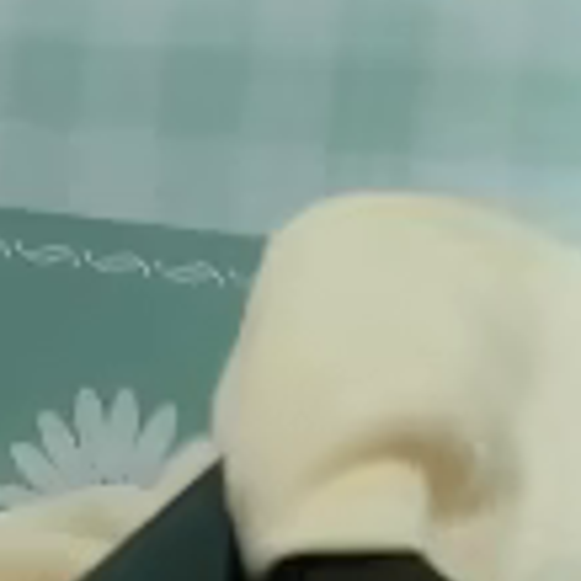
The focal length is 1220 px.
**How far from pixel (103, 29) is pixel (386, 114)? Give it in m. Reply in plain English.**
The vector from pixel (386, 114) to pixel (103, 29) has a length of 0.143m.

**How far from pixel (562, 50) is pixel (503, 18)? Give it in m. Reply in plain English.**
The vector from pixel (503, 18) to pixel (562, 50) has a length of 0.029m.

**How far from pixel (466, 34) is pixel (82, 333)? Give it in m. Reply in plain English.**
The vector from pixel (82, 333) to pixel (466, 34) has a length of 0.219m.

**Given 0.7m, is pixel (290, 93) nearer the camera than that? Write 1 for yes and 0 for no.**
1

**Work out how far pixel (562, 50) is from the camera's viewpoint. Give it in m. Reply in plain English.**
Pixel (562, 50) appears at a camera distance of 0.517m.

